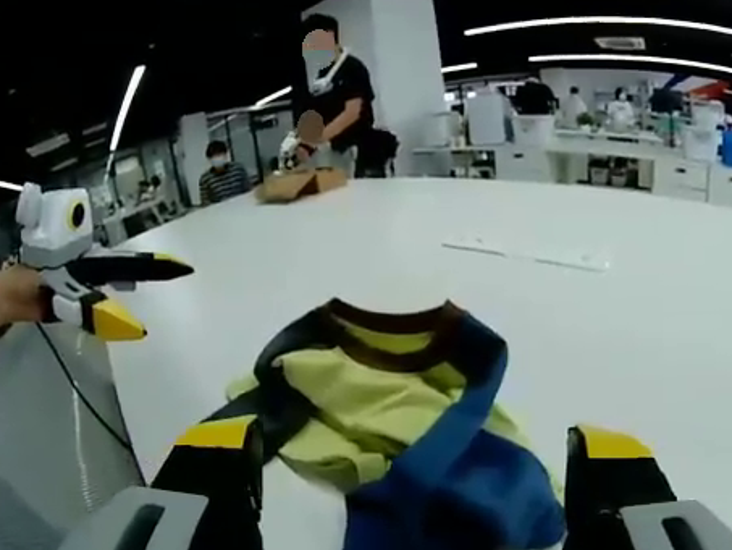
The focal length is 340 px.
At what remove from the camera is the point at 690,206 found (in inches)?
22.93

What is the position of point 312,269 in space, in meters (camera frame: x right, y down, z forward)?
(-0.096, -0.010, 0.609)

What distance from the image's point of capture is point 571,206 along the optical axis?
70.4 cm

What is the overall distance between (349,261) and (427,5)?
151.04 inches

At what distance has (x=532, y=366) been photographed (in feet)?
0.941

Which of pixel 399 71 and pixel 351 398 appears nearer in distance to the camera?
pixel 351 398

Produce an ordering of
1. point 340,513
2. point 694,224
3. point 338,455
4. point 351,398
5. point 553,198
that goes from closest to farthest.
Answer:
point 340,513 → point 338,455 → point 351,398 → point 694,224 → point 553,198

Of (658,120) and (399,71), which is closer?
(399,71)

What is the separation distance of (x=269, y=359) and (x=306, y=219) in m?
0.711

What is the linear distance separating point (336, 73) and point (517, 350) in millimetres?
1639

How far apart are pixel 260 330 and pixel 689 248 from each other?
0.718 meters

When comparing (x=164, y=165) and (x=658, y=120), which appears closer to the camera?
(x=658, y=120)

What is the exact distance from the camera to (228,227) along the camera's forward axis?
1.101 m

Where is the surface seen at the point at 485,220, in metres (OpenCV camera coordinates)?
(0.256, -0.117, 0.700)

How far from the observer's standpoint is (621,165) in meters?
3.368

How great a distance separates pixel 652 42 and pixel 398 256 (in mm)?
6148

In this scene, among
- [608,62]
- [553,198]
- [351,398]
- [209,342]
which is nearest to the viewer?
[351,398]

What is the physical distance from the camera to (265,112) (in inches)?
221.63

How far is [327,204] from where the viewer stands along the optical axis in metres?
1.098

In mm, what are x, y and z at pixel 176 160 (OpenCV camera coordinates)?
(-3338, -1915, 5073)

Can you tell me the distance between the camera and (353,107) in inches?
60.20

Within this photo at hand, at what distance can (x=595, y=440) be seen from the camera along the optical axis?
0.074m

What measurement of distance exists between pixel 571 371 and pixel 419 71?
3.477 m
